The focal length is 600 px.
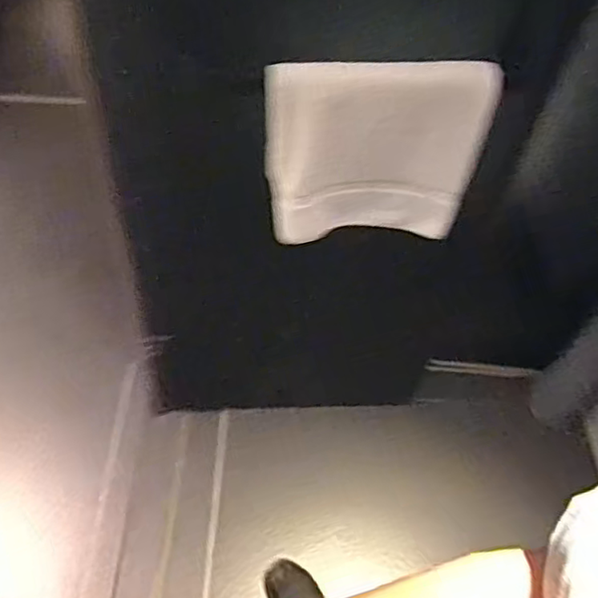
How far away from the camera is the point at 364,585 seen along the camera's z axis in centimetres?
132.2

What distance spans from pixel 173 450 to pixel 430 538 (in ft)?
1.964

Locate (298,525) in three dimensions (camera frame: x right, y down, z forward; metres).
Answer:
(-0.006, 0.477, 1.390)

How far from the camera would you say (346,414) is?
1.404 metres

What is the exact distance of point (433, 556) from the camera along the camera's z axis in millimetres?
1377

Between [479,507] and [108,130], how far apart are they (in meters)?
1.037

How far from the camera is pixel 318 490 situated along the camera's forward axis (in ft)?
4.625

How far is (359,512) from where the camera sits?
138.9 cm

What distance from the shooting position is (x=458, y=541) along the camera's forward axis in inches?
53.22

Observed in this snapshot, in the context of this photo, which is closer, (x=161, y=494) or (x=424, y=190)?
(x=424, y=190)

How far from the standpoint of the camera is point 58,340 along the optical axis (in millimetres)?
1952

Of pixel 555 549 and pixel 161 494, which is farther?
pixel 161 494

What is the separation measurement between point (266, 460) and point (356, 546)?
0.257 meters

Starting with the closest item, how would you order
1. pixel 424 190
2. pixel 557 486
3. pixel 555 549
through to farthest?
pixel 555 549 → pixel 424 190 → pixel 557 486

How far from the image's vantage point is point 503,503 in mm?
1279

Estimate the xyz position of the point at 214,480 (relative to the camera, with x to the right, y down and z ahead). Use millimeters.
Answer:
(-199, 404, 1446)

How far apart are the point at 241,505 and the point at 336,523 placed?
213mm

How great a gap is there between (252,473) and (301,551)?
189mm

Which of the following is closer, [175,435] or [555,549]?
[555,549]

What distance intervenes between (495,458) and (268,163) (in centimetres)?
78.8

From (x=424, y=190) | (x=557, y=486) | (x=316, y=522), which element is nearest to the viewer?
(x=424, y=190)

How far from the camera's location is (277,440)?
1.444m

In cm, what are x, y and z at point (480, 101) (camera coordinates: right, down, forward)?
(22.5, -24.9, 73.4)
